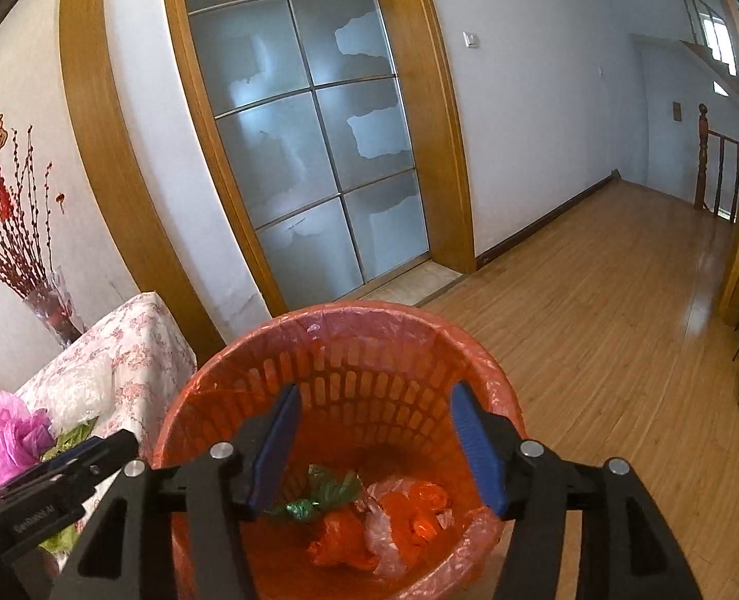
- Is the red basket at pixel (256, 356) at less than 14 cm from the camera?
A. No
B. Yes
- A
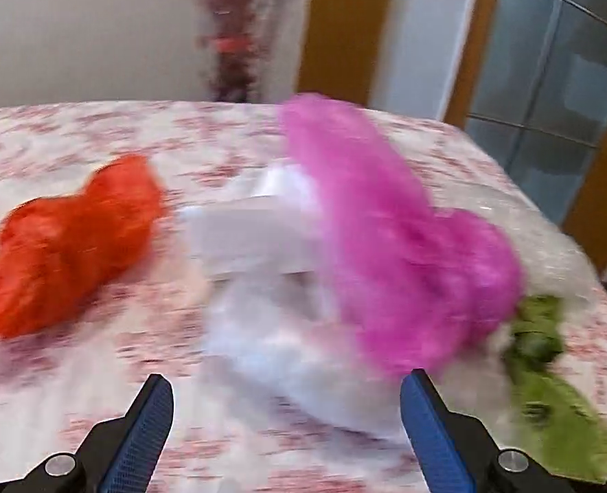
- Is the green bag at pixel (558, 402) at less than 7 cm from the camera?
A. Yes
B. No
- B
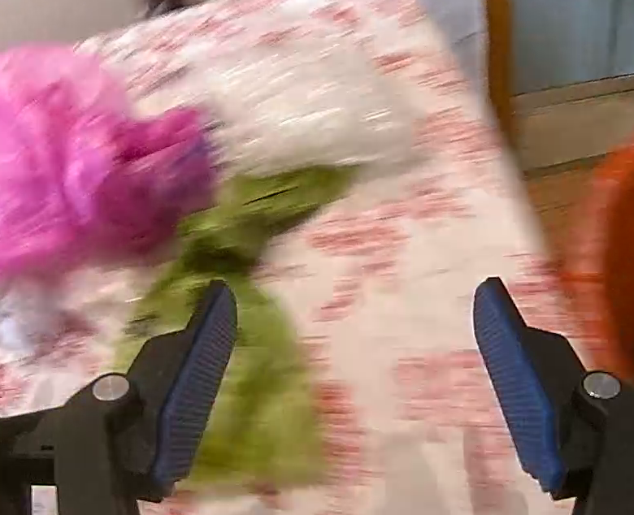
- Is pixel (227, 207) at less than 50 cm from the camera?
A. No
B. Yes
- B
